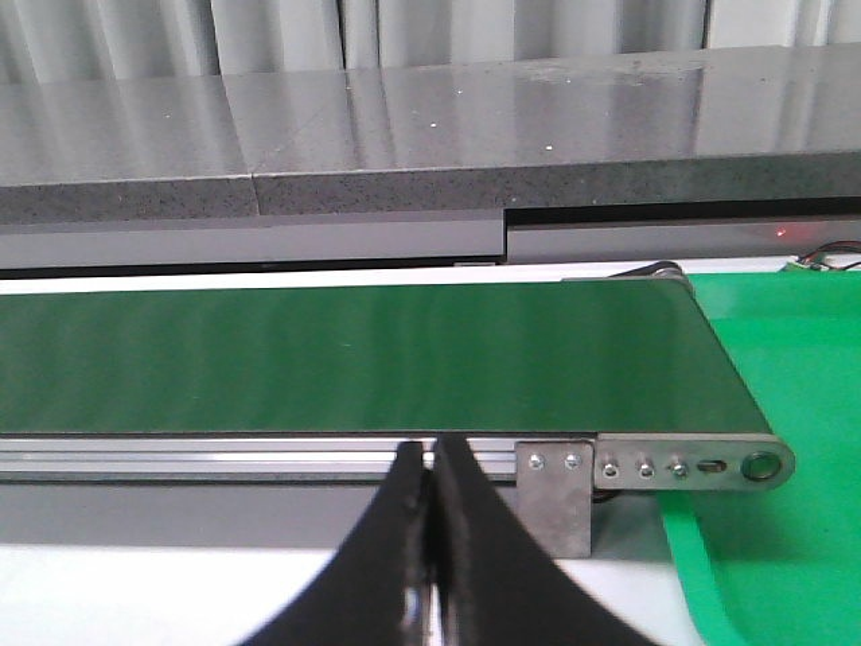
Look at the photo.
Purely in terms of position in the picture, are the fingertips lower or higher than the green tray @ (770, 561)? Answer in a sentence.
In the picture, the fingertips appear higher than the green tray @ (770, 561).
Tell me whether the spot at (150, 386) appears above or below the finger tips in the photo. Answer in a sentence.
In the photo, the spot at (150, 386) is above the finger tips.
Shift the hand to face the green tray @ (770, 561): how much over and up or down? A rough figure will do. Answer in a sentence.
Translate 15 cm to the right and 14 cm down.
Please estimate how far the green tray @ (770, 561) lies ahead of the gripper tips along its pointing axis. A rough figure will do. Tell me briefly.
Close to 15 cm.
